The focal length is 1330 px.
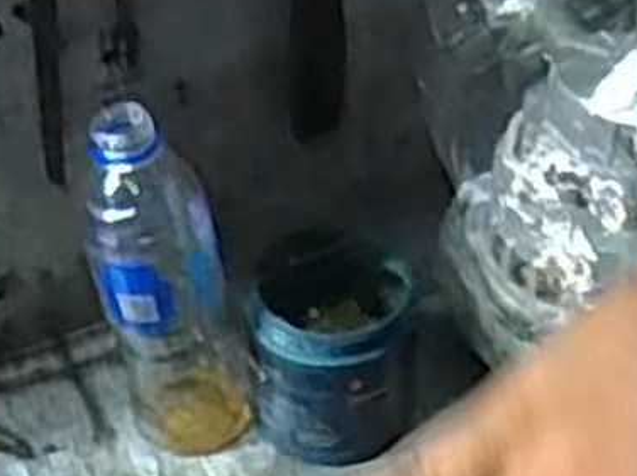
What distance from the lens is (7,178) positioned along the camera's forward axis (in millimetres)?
724

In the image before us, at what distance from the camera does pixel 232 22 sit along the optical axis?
72.0cm

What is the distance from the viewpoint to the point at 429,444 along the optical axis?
0.977 ft

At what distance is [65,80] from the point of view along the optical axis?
692 mm

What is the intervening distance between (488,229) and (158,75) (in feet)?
0.640

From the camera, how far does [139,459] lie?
75.7 cm

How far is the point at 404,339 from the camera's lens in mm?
723

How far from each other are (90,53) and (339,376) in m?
0.208

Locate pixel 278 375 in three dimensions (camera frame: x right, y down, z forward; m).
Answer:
(-0.020, 0.072, 0.720)

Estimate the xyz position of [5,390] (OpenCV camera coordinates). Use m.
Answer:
(-0.176, 0.086, 0.794)

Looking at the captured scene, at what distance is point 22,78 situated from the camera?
681mm

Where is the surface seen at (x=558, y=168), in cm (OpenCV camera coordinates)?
(12.0, -3.5, 66.2)

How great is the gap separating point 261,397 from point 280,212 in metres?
0.127

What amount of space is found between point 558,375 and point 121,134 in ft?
1.216

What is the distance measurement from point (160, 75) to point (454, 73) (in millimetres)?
158

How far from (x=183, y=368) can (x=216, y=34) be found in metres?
0.181

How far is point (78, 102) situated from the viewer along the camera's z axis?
2.314 feet

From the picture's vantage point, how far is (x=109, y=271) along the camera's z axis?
2.181 feet
